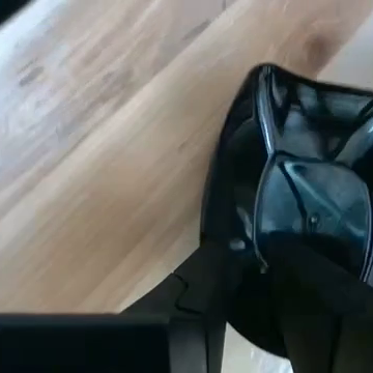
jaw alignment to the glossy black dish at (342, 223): Right 2.7 centimeters, up 1.1 centimeters
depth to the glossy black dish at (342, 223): 10.2 centimeters
